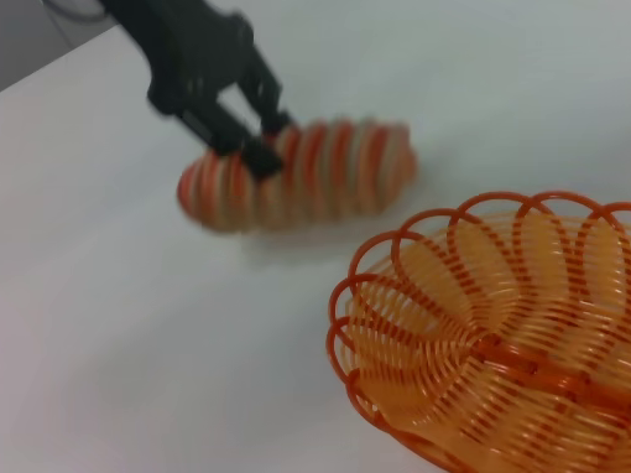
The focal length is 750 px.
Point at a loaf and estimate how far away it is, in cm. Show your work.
Location: (297, 176)
Edge pixels: (179, 200), (414, 154)
Span in pixels = sqrt((414 - 179)^2 + (200 - 154)^2) = 239 px
Physical span ≈ 17.4 cm
Distance = focal length * physical span / span in pixels = 750 * 17.4 / 239 = 54.6 cm
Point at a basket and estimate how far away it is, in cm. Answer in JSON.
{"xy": [546, 338], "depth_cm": 42.5}
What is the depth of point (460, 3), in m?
0.748
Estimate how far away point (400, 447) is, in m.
0.411
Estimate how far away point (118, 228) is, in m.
0.653
